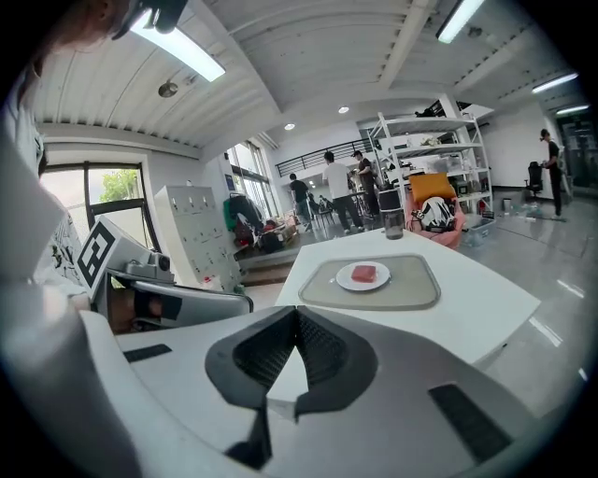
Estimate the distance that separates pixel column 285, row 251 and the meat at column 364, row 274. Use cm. 242 centimetres
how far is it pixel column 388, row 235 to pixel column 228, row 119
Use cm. 289 centimetres
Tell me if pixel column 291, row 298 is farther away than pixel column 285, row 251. no
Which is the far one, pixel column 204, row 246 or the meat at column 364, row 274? pixel column 204, row 246
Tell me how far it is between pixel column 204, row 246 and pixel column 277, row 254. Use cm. 133 centimetres
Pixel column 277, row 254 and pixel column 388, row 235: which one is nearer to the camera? pixel column 388, row 235
